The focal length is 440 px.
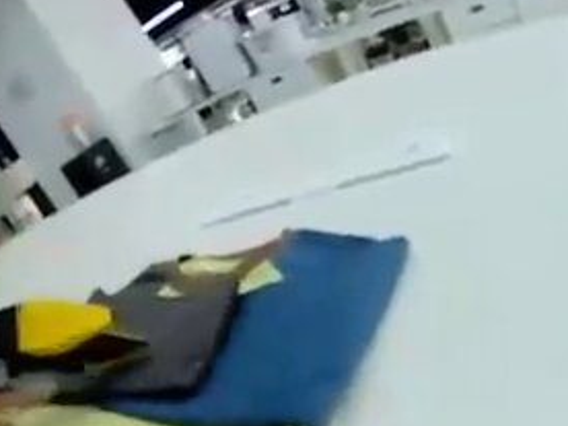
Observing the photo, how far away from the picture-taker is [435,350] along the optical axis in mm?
198

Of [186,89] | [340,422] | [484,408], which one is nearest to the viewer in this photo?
[484,408]

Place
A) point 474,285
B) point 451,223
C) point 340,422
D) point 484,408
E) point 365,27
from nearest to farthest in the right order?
point 484,408 → point 340,422 → point 474,285 → point 451,223 → point 365,27

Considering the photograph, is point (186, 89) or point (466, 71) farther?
point (186, 89)

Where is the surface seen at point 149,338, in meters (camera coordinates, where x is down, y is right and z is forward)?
(0.094, -0.099, 0.301)

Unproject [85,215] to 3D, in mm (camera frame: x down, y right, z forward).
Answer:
(-3, -498, 1012)

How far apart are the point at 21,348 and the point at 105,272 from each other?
338 mm

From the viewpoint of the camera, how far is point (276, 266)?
0.327 meters

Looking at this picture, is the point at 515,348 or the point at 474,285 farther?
the point at 474,285

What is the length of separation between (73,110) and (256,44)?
4.390ft

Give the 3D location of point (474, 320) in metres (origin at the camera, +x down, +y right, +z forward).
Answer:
(0.050, 0.101, 0.204)

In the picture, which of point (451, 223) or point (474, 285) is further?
point (451, 223)

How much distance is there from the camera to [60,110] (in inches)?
104.28

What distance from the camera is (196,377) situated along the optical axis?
9.30 inches

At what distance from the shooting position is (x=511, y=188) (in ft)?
0.955

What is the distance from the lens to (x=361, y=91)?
0.765 metres

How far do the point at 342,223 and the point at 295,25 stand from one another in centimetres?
225.9

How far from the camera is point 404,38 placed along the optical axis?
425.4 centimetres

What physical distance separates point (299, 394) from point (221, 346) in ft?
0.279

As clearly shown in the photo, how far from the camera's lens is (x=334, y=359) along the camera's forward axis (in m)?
0.211

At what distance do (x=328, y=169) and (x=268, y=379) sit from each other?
31.1cm

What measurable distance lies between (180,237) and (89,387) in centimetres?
26.2

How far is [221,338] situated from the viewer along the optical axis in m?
0.270
